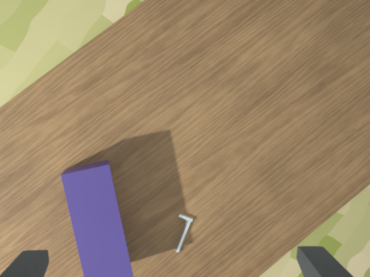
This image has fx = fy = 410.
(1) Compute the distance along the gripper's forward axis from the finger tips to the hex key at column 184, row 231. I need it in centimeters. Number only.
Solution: 22.1
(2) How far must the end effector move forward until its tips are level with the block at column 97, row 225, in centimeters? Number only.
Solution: 17.6
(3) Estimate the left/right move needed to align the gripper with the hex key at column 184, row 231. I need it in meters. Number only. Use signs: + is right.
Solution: +0.014
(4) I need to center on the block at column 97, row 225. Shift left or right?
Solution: left
